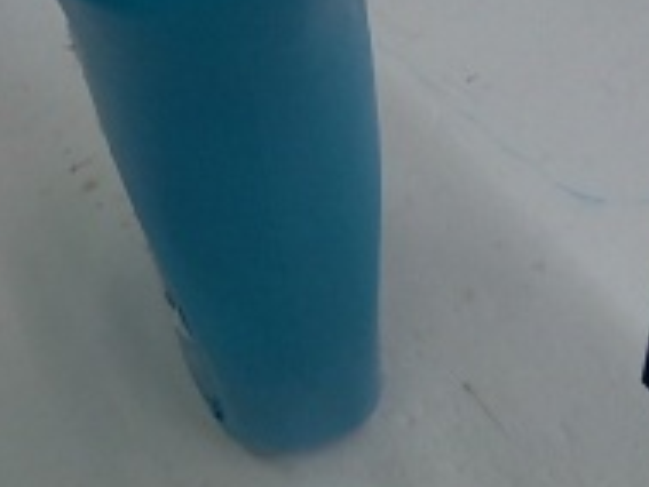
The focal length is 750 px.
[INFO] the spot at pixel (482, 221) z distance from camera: 22.9 cm
